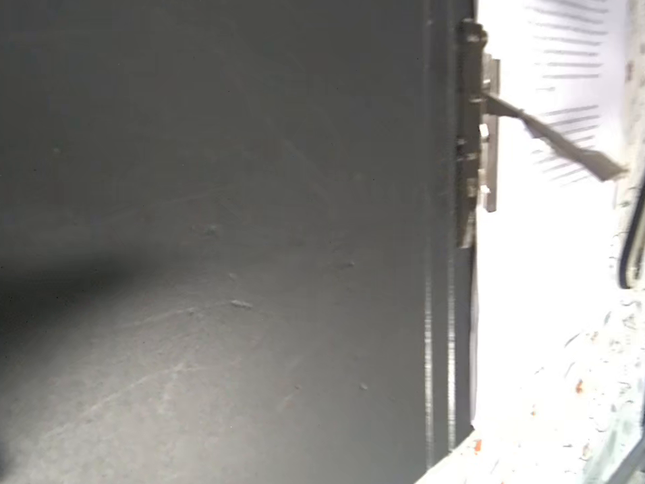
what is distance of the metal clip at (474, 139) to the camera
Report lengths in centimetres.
24.1 centimetres.
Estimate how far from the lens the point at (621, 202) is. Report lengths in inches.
17.4 inches.
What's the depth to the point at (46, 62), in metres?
0.094 metres.
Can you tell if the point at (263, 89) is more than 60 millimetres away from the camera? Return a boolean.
True
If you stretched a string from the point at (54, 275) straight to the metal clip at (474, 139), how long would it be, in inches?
8.0 inches.
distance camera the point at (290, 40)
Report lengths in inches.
5.7 inches.
